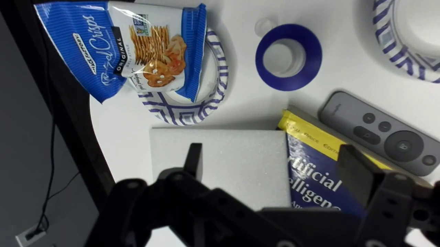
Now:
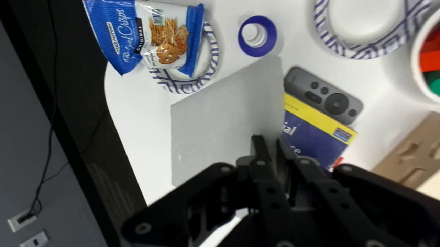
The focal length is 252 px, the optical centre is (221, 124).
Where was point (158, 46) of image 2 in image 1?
[146, 65]
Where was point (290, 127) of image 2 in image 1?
[334, 181]
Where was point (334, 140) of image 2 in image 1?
hidden
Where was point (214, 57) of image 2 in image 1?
[222, 78]
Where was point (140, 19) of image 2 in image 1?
[118, 28]
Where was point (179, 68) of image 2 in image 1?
[177, 90]
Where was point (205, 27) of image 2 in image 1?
[209, 37]
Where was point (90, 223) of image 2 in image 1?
hidden
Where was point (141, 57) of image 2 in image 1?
[123, 78]
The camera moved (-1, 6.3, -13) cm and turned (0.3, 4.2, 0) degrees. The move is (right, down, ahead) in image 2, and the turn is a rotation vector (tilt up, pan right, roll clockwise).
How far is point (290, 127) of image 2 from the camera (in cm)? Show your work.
Same point in image 1: (334, 181)
Lens distortion: small
Corrected for the turn = (334, 181) rotated by (-0.3, -4.2, 0) degrees = (313, 181)
Shift in y = 181 − 127 = 54 px
Pixels from centre = 181 − 124 = 57 px
Depth = (focal length × move down − pixels from centre × move ahead) ÷ shift = (252 × 6.3 − 57 × (-13)) ÷ 54 = (1587.6 − (-741)) ÷ 54 = 2328.6 ÷ 54 = 43.1 cm
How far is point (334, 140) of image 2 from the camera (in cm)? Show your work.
Same point in image 1: hidden, so can't triangulate
Estimated depth ≈ 42.0 cm
